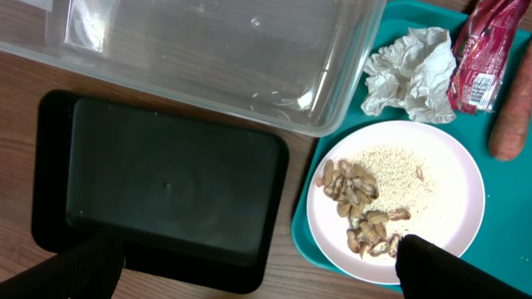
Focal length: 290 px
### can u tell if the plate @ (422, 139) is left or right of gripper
right

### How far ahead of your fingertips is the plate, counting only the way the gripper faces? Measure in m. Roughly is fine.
0.20

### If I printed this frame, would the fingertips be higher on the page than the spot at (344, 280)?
yes

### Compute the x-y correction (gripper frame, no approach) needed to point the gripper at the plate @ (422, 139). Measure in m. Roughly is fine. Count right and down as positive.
[0.17, 0.06]

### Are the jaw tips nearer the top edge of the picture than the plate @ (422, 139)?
no

